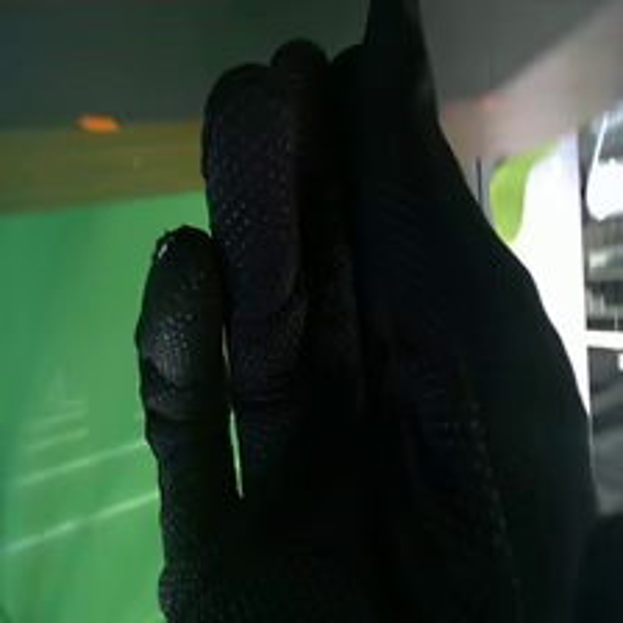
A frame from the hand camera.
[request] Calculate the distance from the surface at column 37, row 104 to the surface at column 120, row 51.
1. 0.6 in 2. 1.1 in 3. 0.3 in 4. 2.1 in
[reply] 4.
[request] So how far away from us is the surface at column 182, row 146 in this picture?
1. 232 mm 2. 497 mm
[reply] 1.
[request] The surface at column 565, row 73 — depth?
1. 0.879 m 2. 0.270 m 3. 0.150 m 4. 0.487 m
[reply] 2.
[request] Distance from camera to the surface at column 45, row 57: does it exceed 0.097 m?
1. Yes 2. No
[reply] 1.
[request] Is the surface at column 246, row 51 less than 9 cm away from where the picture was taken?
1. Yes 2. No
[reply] 2.
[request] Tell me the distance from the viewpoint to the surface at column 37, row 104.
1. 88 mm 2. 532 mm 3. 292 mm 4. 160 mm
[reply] 4.
